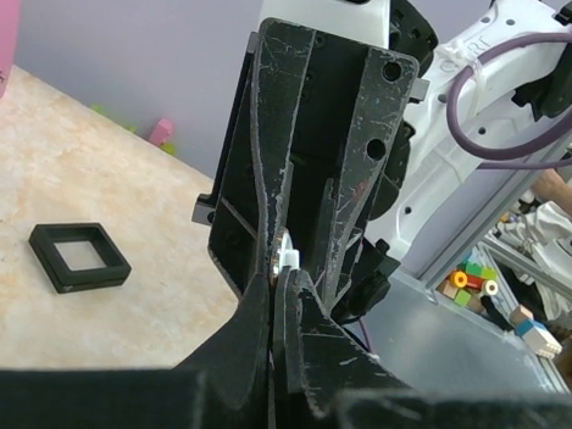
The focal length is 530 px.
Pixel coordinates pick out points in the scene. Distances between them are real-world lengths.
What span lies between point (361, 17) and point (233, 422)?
0.213 meters

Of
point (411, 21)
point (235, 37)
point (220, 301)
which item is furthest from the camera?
point (235, 37)

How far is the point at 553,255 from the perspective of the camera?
58.33 inches

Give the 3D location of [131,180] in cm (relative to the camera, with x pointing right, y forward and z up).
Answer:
(-19.7, 66.9, 4.3)

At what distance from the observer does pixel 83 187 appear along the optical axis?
23.72 inches

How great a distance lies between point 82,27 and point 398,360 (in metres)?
0.653

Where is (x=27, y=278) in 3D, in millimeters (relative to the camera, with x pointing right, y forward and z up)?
(-224, 453, -55)

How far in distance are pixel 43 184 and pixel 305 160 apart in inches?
17.14

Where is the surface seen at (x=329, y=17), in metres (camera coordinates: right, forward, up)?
(0.019, 0.226, 0.084)

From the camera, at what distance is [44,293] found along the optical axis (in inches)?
17.73

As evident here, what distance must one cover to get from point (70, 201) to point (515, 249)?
1.258m

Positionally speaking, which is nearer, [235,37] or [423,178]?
[423,178]

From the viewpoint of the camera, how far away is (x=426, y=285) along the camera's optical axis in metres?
0.924

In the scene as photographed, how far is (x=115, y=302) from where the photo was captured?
19.26 inches

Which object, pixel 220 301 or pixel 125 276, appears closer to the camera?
pixel 125 276

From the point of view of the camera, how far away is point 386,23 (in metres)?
0.234

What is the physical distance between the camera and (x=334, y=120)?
8.61 inches

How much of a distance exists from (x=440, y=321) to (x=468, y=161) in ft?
1.358

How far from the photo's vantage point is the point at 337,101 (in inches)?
8.59

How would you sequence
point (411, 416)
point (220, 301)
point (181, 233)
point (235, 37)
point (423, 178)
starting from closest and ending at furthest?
1. point (411, 416)
2. point (423, 178)
3. point (220, 301)
4. point (181, 233)
5. point (235, 37)

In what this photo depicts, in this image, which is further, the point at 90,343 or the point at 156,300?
the point at 156,300

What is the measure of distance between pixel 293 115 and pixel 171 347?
0.343m

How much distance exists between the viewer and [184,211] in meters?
0.684
